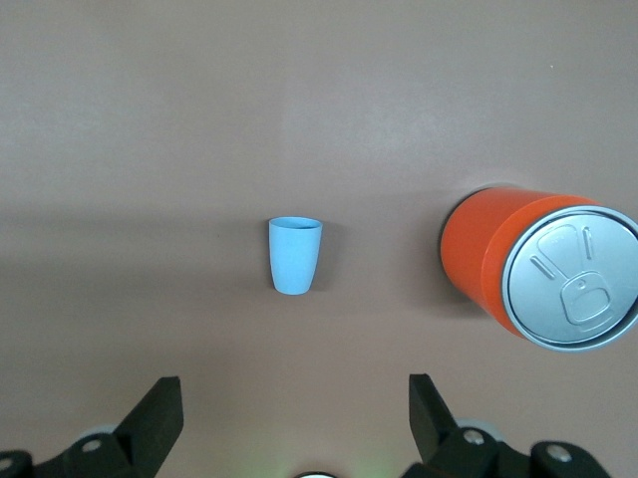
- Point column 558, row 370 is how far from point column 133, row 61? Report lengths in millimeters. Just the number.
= 852
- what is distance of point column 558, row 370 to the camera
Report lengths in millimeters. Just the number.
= 658
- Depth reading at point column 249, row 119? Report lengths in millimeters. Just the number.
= 585
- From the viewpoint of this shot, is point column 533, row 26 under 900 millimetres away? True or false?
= true
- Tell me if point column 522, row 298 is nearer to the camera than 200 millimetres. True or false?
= false
